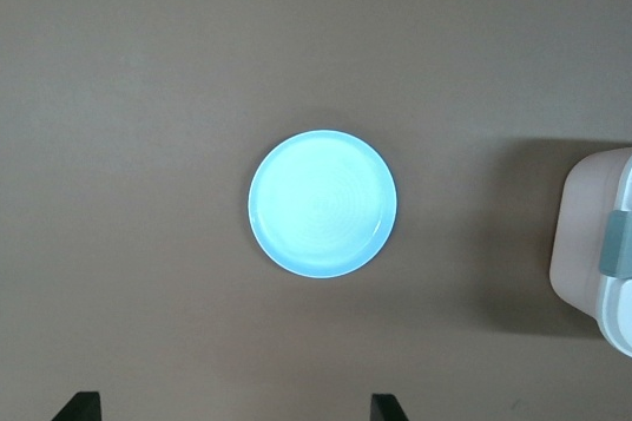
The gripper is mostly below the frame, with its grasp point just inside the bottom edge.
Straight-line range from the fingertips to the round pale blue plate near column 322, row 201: 45 centimeters.
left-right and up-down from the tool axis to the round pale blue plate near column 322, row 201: Right 8 centimeters and up 8 centimeters.
